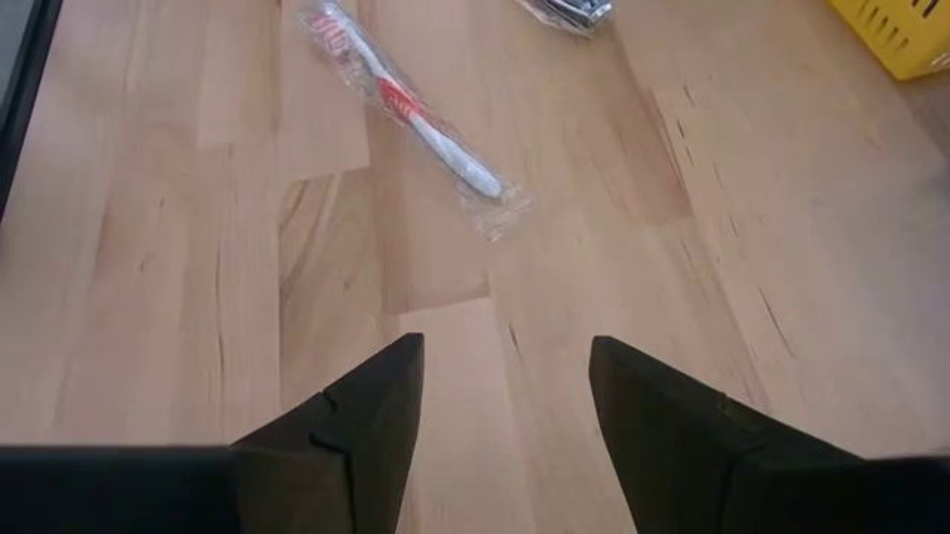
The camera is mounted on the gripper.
side offset from the jaws to the yellow bin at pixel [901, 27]:
Right by 0.177 m.
fingers to the yellow bin forward along the gripper's pointing direction:
0.138 m.
